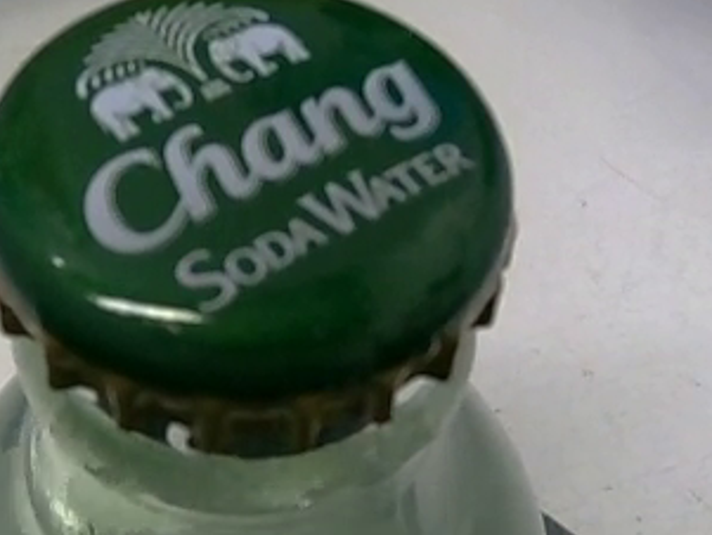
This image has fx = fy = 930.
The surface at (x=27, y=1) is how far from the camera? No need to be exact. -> Approx. 12 inches
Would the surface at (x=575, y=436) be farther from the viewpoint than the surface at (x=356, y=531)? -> Yes
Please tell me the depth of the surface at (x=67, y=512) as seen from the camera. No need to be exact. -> Approx. 3 inches
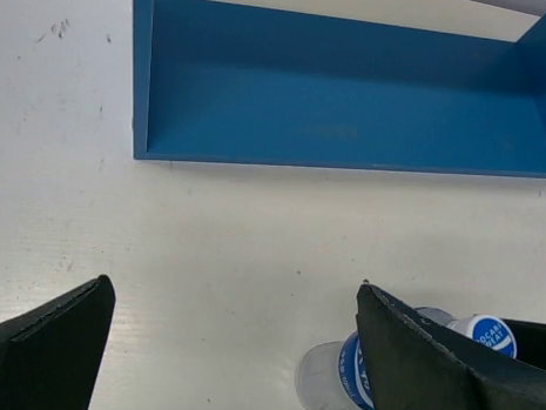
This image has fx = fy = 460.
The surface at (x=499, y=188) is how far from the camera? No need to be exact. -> Approx. 22 inches
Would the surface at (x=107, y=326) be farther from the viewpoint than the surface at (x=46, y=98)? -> No
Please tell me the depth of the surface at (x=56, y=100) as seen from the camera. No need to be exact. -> Approx. 17 inches
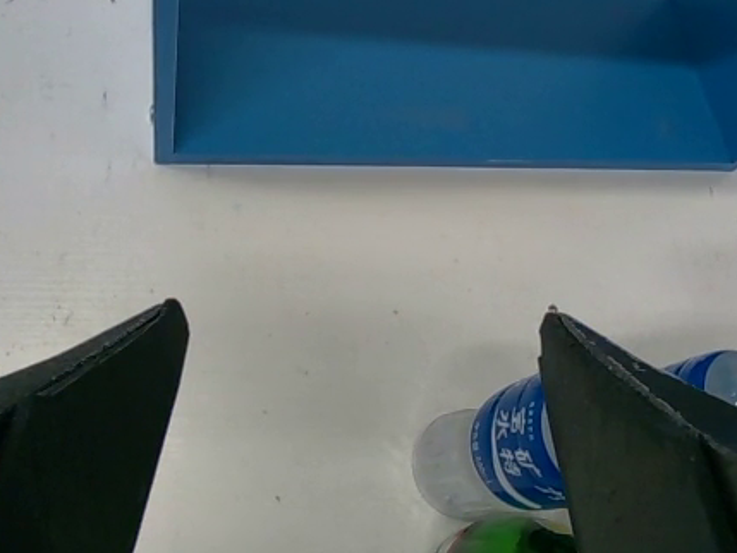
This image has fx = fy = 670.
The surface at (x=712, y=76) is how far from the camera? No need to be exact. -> Approx. 24 inches
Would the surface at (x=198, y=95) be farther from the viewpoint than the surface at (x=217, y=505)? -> Yes
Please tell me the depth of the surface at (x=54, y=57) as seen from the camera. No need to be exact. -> Approx. 18 inches
